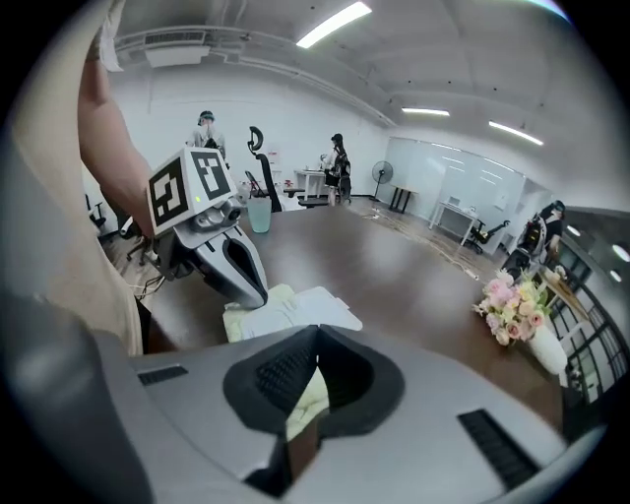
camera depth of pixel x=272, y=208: 44.9 inches.
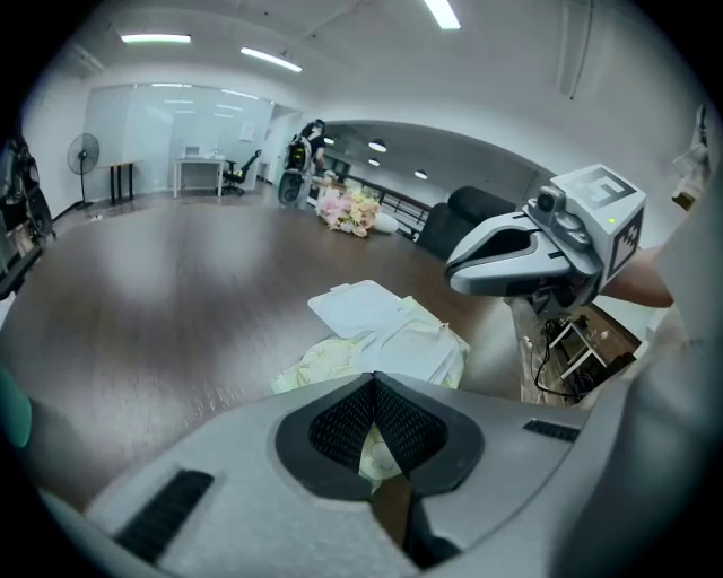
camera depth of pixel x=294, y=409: 2.4 inches.
